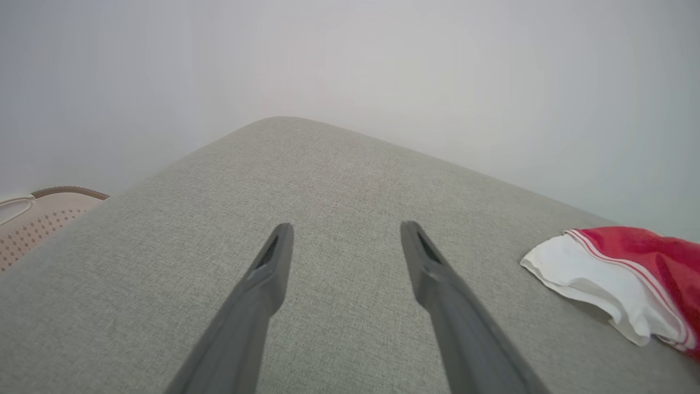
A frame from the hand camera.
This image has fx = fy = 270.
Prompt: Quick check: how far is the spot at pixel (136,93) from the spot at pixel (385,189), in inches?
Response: 24.9 inches

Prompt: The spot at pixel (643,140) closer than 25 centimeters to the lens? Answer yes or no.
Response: no

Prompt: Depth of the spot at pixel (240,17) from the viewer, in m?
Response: 0.588 meters

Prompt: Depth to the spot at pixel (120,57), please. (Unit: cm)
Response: 53.7 centimeters

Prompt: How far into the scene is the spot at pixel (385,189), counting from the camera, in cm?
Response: 33.4 centimeters

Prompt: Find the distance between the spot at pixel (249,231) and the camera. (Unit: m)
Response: 0.244 meters

